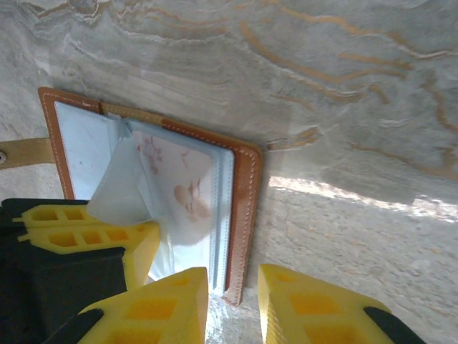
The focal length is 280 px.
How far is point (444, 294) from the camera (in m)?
0.109
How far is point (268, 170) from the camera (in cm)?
12.7
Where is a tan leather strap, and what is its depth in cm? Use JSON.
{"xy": [26, 152], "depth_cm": 20.1}
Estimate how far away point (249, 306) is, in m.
0.173
